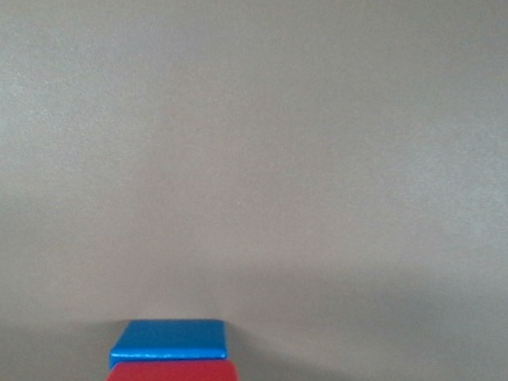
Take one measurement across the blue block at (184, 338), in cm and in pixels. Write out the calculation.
Actual span ≈ 4.9 cm
Edge pixels: (117, 344), (224, 335)
Apparent span = √((224 − 117)² + (344 − 335)²) = 107 px
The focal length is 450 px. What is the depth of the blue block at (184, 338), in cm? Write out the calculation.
Distance = focal length × actual span ÷ apparent span = 450 × 4.9 ÷ 107 = 20.6 cm
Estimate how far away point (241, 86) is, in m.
0.219
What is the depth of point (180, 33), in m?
0.217
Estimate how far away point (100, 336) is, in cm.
23.6
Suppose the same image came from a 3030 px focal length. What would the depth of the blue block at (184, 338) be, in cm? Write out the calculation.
Distance = focal length × actual span ÷ apparent span = 3030 × 4.9 ÷ 107 = 138.8 cm
